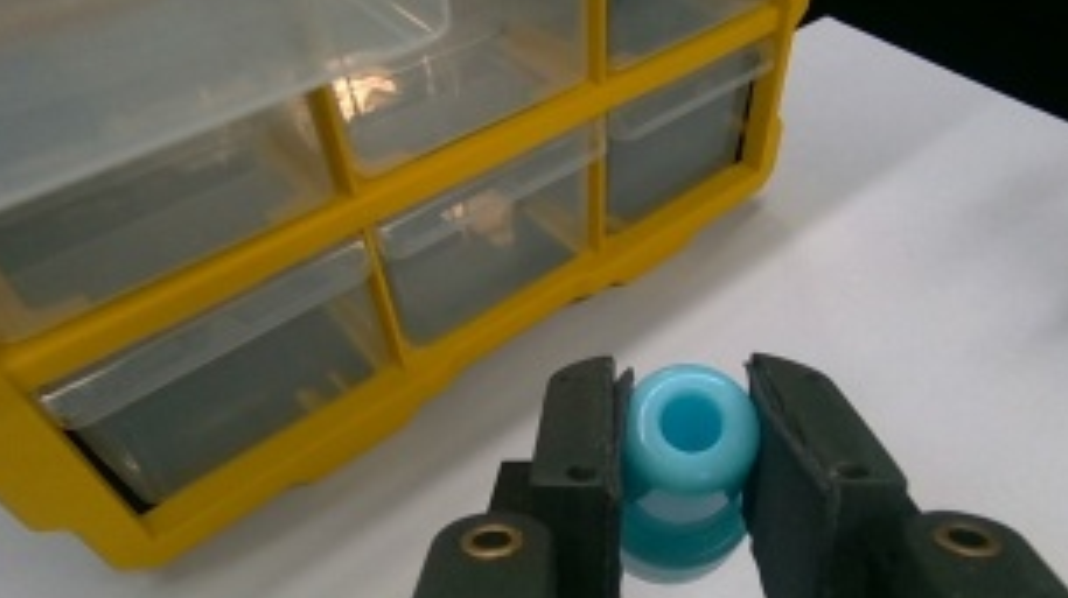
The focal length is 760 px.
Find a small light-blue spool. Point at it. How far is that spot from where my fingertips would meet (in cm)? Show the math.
Where the fingertips would meet: at (667, 428), depth ≈ 11.4 cm
Small light-blue spool: at (684, 466), depth ≈ 9.3 cm
Forward = object depth − fingertip depth = 9.3 − 11.4 = -2.1 cm
Right of the fingertips ≈ 0.0 cm
Down from the fingertips ≈ 0.3 cm
Distance = √(forward² + right² + down²) = √((-2.1)² + 0.0² + 0.3²) = 2.1 cm
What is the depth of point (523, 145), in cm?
31.2
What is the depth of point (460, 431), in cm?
35.5
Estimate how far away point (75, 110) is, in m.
0.18
